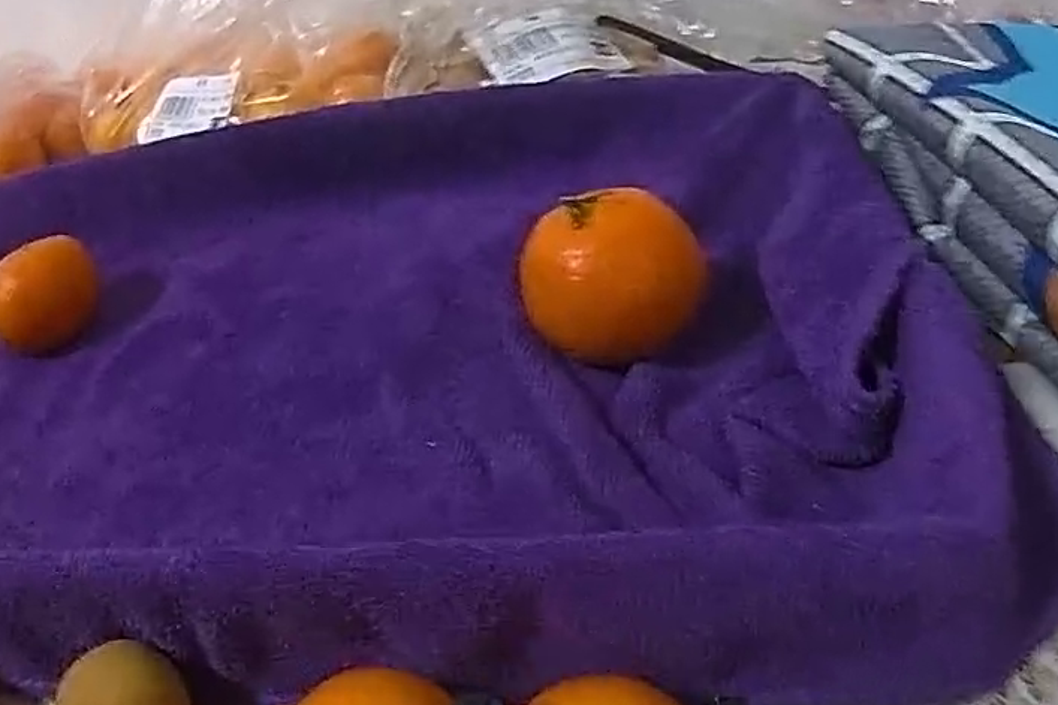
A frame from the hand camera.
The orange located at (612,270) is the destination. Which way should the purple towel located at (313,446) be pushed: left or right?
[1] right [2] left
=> 1
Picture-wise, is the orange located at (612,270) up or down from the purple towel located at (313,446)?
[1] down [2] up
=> 2
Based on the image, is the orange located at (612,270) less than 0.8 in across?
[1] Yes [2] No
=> 2
